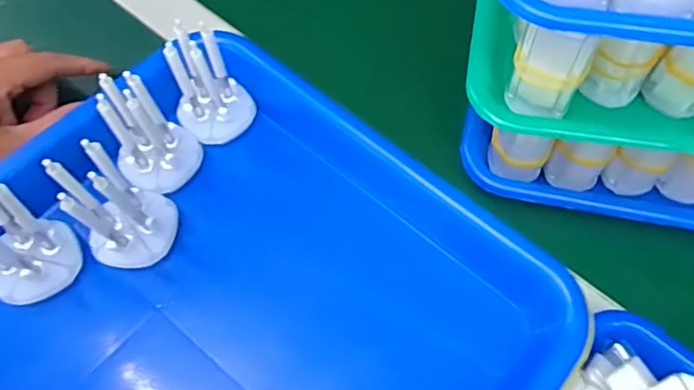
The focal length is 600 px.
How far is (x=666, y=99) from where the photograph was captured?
1.023ft

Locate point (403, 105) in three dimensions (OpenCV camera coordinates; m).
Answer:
(0.069, -0.108, 0.694)

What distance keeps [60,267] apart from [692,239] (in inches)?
17.88

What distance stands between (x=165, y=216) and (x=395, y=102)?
0.443m

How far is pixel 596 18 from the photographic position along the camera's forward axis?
24.4 cm

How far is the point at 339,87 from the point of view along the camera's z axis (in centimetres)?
67.6

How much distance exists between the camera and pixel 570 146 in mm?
339

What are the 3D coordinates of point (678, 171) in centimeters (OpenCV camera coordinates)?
(21.4, -1.6, 36.2)

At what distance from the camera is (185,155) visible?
0.305 meters

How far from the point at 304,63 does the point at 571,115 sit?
1.237ft

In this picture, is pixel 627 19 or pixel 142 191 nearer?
pixel 627 19

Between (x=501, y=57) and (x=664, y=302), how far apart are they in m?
0.319

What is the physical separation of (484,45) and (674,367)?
201 millimetres

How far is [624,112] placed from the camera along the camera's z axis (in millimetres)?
323

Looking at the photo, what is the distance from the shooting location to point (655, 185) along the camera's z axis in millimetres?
376

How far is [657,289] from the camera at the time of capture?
505mm

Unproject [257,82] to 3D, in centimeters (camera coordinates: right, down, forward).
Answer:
(-4.5, -6.0, 31.5)

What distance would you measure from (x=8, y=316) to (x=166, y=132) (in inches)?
4.02

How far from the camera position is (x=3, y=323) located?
10.91 inches
